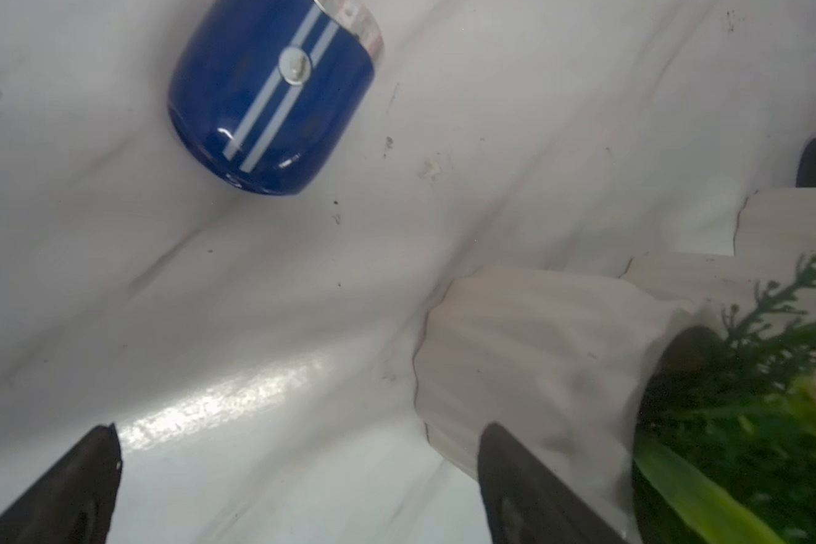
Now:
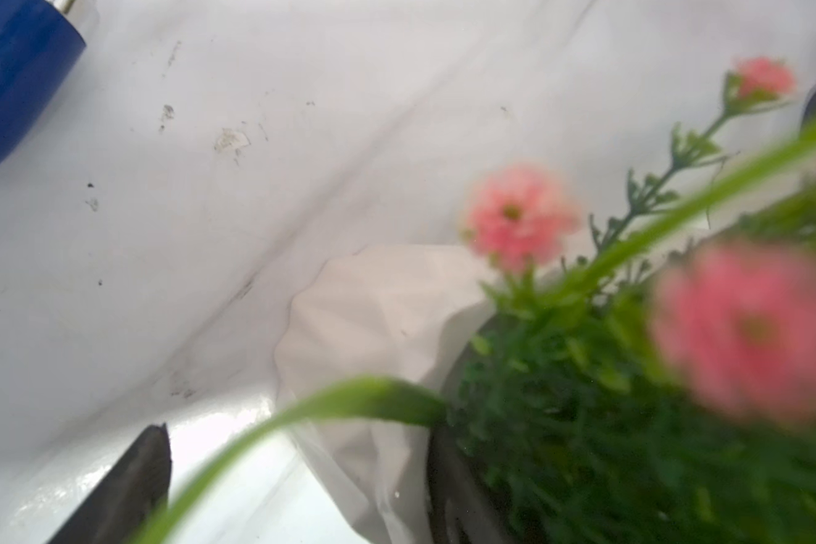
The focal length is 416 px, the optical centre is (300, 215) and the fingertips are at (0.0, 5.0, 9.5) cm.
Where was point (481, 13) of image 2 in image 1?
[597, 67]
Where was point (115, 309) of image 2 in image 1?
[348, 306]
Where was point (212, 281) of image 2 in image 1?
[412, 286]
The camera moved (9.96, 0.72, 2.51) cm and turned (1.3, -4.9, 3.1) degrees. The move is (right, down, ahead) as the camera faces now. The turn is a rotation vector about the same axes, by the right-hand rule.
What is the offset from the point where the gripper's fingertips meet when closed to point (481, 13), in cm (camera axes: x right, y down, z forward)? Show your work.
Match in image 1: (597, 67)
Lens distortion: small
Corrected for the turn = (597, 67) rotated by (-1.3, 4.9, -3.1) degrees = (642, 50)
Parallax in x = 642 - 481 = 161 px
Pixels from centre = 642 - 300 = 342 px
Depth = (focal length · move right - pixels from centre · move ahead) / parallax = (416 · 9.96 - 342 · 2.51) / 161 = (4143.36 - 858.42) / 161 = 3284.94 / 161 = 20.4 cm
Right of the camera ≈ 8.9 cm
Down from the camera ≈ -9.3 cm
Offset = (right, down, depth) - fingertips = (8.9, -9.3, 20.4) - (0.0, 5.0, 9.5) = (8.9, -14.3, 10.9) cm
If I closed now, would that point be between the fingertips? no
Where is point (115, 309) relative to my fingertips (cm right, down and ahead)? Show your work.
Match in image 1: (348, 306)
Lens distortion: small
Corrected for the turn = (348, 306) rotated by (-1.3, 4.9, -3.1) degrees = (390, 314)
Parallax in x = 390 - 115 = 275 px
Pixels from centre = 390 - 300 = 90 px
Depth = (focal length · move right - pixels from centre · move ahead) / parallax = (416 · 9.96 - 90 · 2.51) / 275 = (4143.36 - 225.9) / 275 = 3917.46 / 275 = 14.2 cm
Right of the camera ≈ -6.3 cm
Down from the camera ≈ 3.0 cm
Offset = (right, down, depth) - fingertips = (-6.3, 3.0, 14.2) - (0.0, 5.0, 9.5) = (-6.3, -2.0, 4.7) cm
If I closed now, would that point be between the fingertips? no
